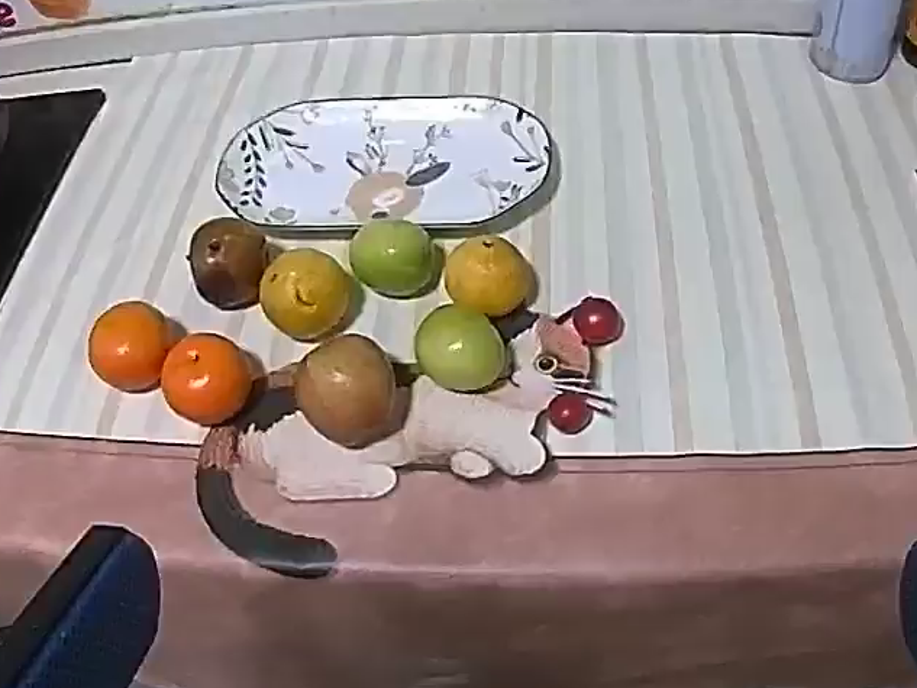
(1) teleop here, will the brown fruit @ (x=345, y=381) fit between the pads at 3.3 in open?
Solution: Yes
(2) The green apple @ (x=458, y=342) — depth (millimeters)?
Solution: ~577 mm
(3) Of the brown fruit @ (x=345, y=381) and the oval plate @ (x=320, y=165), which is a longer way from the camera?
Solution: The oval plate
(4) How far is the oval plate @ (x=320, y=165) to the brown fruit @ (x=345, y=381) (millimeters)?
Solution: ~267 mm
